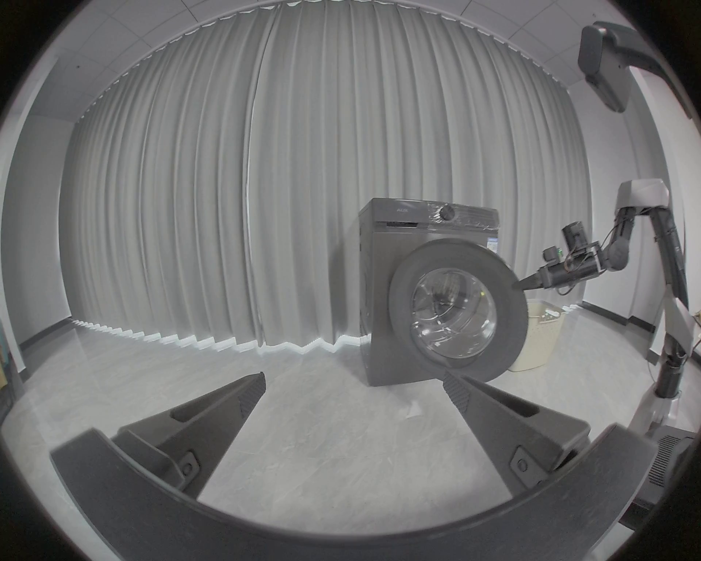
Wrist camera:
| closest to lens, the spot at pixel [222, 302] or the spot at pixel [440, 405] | The spot at pixel [440, 405]. |
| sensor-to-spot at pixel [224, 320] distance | 114.1cm. |
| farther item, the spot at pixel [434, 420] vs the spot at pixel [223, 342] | The spot at pixel [223, 342]. |
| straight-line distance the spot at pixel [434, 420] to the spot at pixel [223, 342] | 137.1cm. |
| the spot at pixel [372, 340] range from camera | 77.4cm. |
